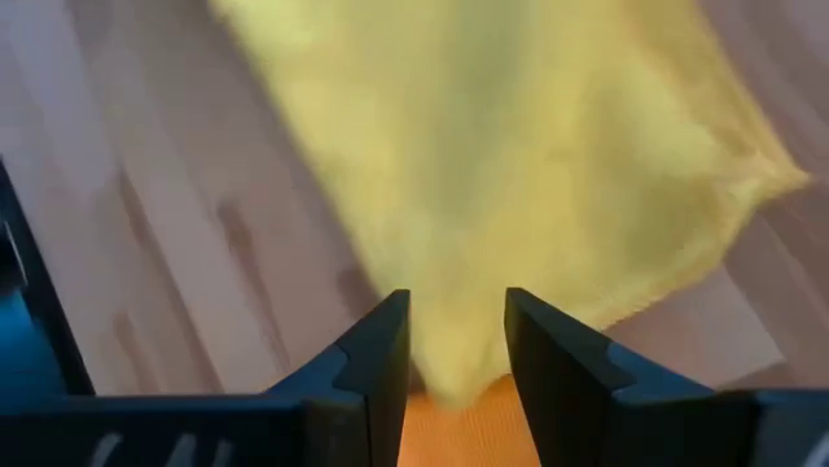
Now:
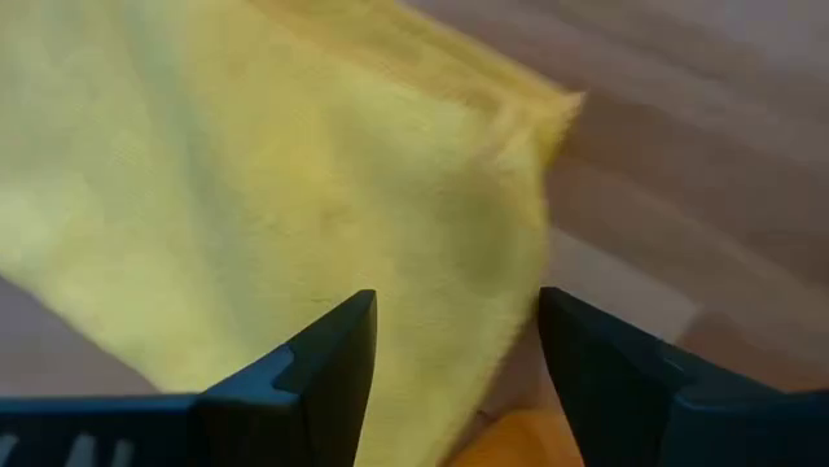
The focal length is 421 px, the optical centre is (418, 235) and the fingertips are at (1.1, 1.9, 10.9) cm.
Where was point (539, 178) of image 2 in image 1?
[748, 210]
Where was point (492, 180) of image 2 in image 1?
[713, 195]
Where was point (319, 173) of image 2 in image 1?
[565, 119]
